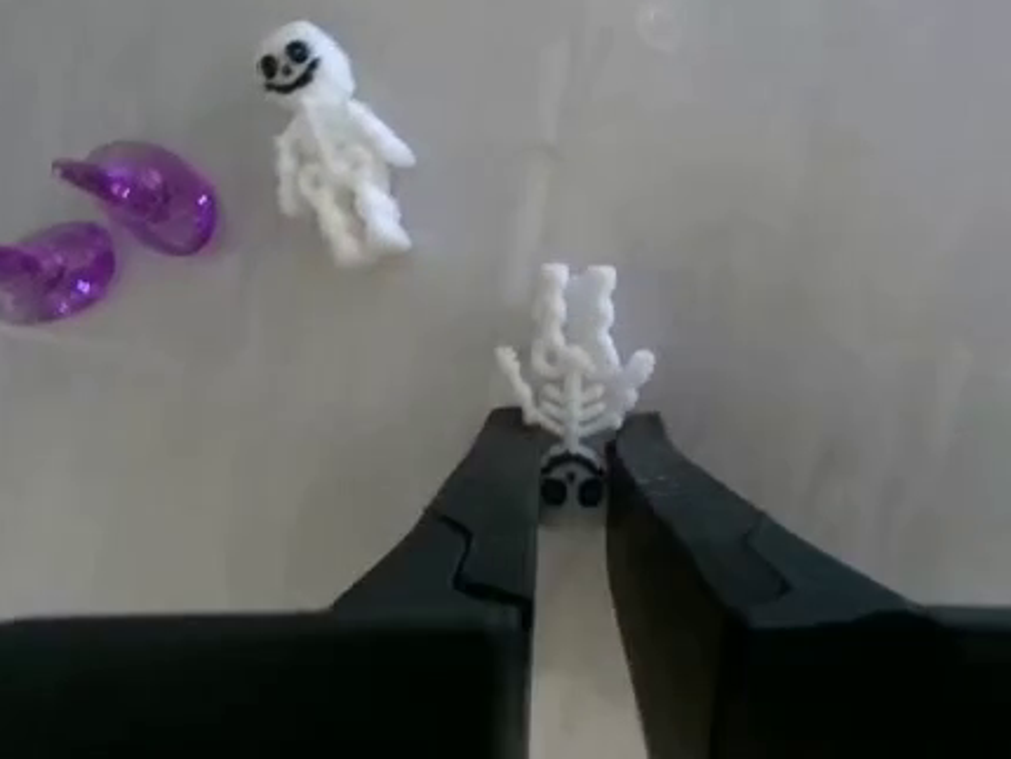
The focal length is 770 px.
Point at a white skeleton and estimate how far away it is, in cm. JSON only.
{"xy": [342, 146], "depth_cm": 10.0}
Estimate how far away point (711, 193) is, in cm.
10.0
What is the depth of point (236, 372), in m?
0.110
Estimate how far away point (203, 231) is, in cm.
11.0
